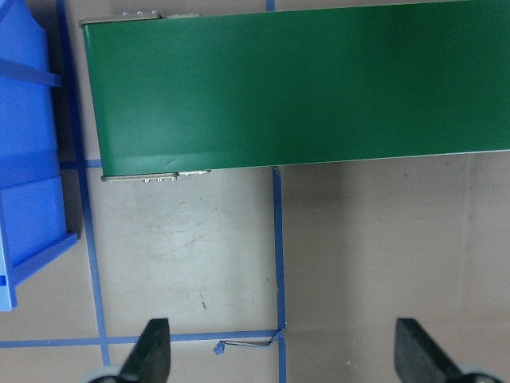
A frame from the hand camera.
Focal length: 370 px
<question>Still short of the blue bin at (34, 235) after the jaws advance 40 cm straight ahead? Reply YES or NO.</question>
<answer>NO</answer>
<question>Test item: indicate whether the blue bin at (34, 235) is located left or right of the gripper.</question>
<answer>The blue bin at (34, 235)? left.</answer>
